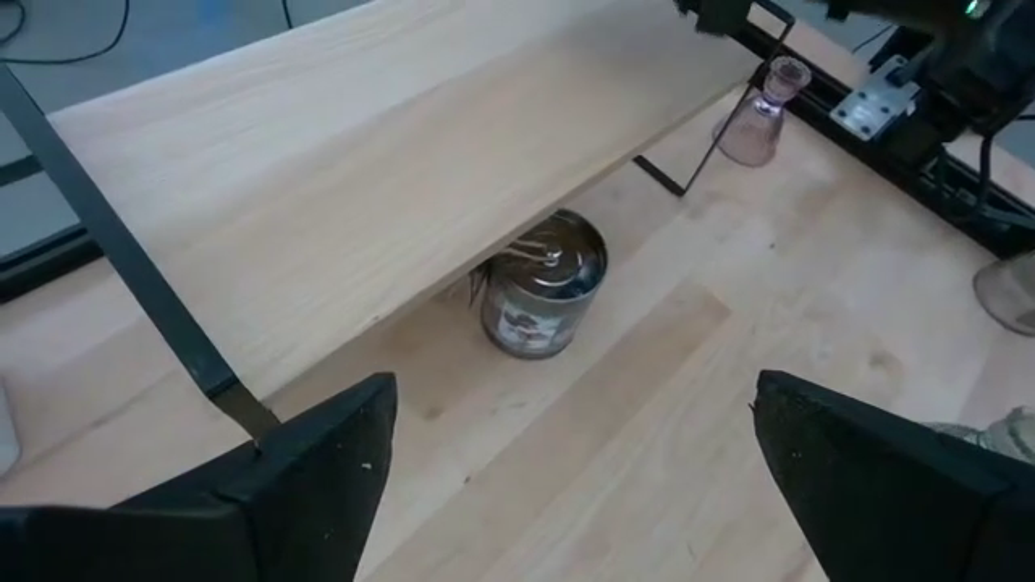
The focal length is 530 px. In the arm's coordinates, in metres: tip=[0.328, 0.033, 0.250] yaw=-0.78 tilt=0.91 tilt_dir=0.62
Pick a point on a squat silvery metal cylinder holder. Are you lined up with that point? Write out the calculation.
Squat silvery metal cylinder holder: at (547, 269)
Spot straight below the gripper: (451, 537)
Gap right in the picture ≈ 0.042 m
Gap up in the picture ≈ 0.147 m
Picture right, in the arm's axes = (cos(yaw), sin(yaw)) = (cos(-0.78), sin(-0.78)) = (0.711, -0.703)
Picture up, in the arm's axes = (-sin(yaw), cos(yaw)) = (0.703, 0.711)
Move = gap right · picture right + gap up · picture up = 0.042 · (0.711, -0.703) + 0.147 · (0.703, 0.711) = (0.133, 0.075) m
Target = tip + move = (0.328, 0.033) + (0.133, 0.075) = (0.461, 0.108) m
Length of the move = √(0.133² + 0.075²) = 0.153 m
Lined up (within 0.02 m)? 0.153 ≥ 0.02, so no
